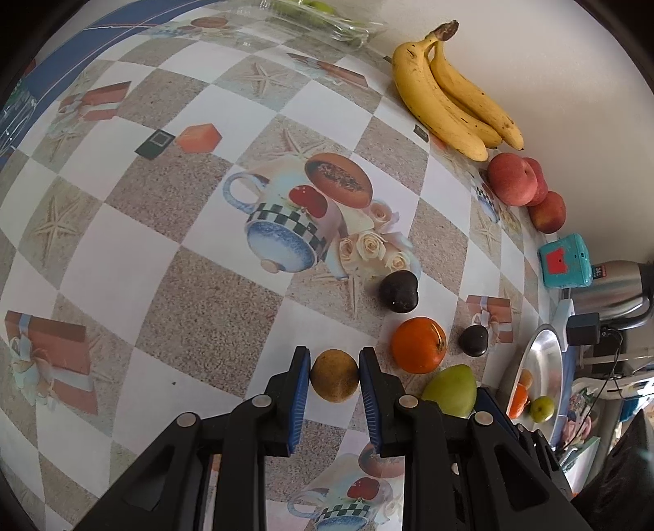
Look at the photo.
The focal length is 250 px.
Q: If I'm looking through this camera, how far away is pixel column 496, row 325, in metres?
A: Somewhere near 0.216 metres.
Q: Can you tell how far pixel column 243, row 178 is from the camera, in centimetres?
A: Close to 13.8 centimetres.
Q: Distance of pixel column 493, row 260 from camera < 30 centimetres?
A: Yes.
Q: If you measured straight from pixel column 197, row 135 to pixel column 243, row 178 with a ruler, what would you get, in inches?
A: 2.0 inches or so.
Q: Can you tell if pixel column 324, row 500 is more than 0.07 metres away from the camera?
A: Yes.
